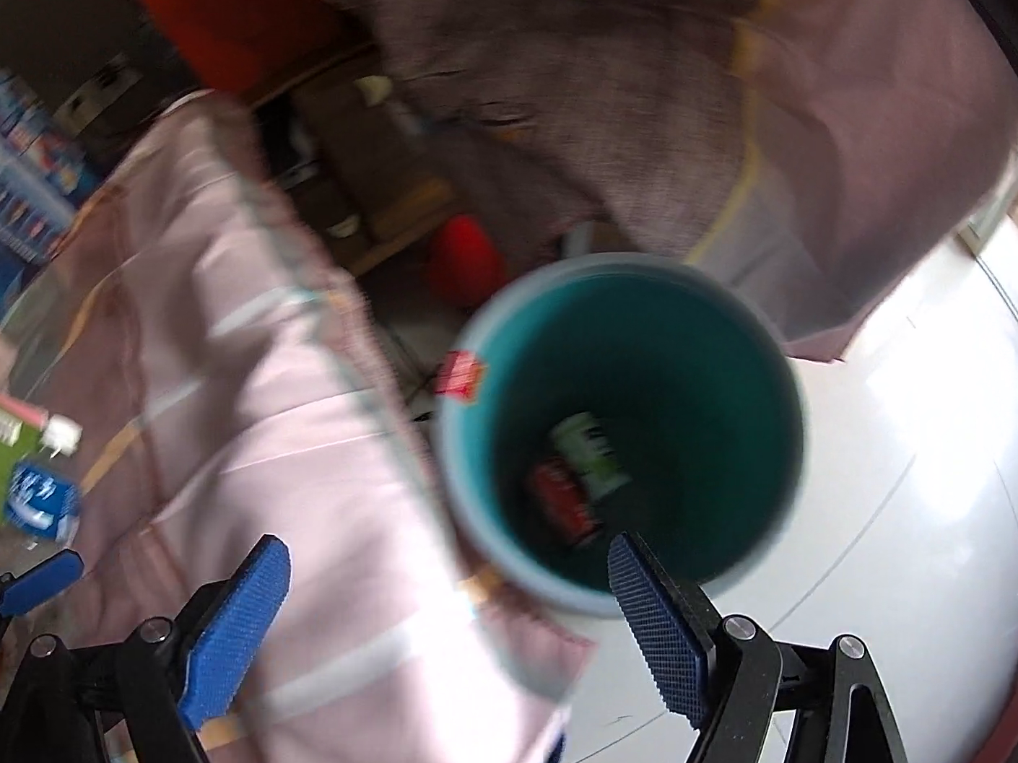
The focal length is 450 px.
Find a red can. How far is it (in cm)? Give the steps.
Pixel: (558, 494)
Endpoints: (544, 514), (583, 490)
Span in the image = √((583 - 544)² + (514 - 490)²) = 46 px
Physical span ≈ 4.5 cm
Depth = focal length · physical span / span in the image = 450 · 4.5 / 46 = 44.0 cm
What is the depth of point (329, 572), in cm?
18.3
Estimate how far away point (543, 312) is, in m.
0.313
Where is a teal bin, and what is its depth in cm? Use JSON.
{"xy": [634, 341], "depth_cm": 33.7}
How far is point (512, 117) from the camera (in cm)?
29.0
